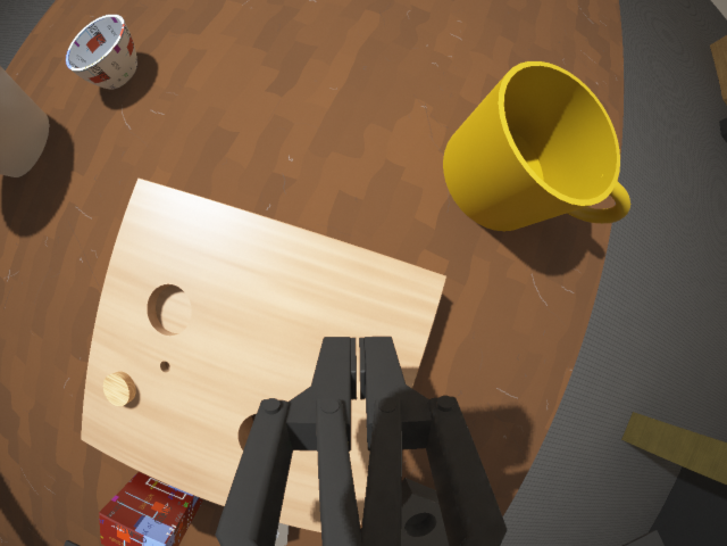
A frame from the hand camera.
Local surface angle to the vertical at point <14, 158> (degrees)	7
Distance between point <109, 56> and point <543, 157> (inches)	12.1
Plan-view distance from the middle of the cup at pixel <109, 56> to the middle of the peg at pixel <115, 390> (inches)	9.0
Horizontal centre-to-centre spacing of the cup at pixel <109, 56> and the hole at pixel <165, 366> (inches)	8.8
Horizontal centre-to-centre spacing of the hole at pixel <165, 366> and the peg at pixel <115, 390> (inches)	1.3
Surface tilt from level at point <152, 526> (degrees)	90
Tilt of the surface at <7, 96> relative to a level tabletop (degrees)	83
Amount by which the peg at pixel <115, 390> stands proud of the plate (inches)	0.3
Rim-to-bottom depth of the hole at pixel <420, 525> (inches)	0.6
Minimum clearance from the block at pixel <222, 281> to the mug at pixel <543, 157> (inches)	2.0
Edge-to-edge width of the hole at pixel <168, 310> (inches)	1.0
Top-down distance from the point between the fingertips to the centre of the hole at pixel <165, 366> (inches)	3.8
